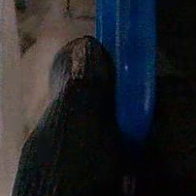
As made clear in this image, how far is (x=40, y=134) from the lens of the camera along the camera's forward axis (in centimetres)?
6.4

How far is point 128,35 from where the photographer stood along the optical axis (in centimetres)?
6.5

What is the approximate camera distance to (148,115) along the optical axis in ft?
0.217

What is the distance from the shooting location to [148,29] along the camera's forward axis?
0.212 feet

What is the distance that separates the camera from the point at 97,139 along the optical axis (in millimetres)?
63

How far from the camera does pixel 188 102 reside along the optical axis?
0.225 ft

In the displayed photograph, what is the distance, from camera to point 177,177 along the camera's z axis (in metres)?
0.061

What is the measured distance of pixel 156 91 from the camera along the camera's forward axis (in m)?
0.070

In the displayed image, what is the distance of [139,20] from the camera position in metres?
0.064
